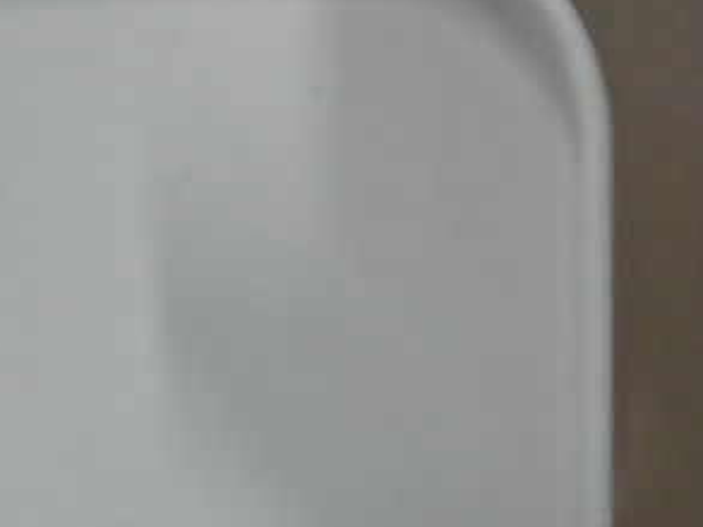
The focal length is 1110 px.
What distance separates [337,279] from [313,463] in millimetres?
32

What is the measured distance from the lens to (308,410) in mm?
192

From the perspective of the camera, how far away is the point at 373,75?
189mm

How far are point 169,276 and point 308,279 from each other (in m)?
0.03

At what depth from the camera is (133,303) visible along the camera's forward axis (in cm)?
19.9

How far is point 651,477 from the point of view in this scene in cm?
22.7

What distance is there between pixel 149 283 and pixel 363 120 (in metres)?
0.05

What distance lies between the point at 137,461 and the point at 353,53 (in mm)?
80

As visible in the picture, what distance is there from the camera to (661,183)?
21.6cm

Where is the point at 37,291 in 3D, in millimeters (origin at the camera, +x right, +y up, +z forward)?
(-54, -5, 204)

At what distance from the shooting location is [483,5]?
0.631 ft

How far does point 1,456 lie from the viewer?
208 millimetres

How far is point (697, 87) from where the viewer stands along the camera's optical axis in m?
0.21

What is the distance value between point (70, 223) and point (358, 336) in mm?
55

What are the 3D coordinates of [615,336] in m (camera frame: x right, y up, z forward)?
(0.054, -0.015, 0.225)

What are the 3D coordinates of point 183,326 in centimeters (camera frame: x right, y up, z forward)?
(-2.8, -1.1, 19.7)

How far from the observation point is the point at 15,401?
206 mm
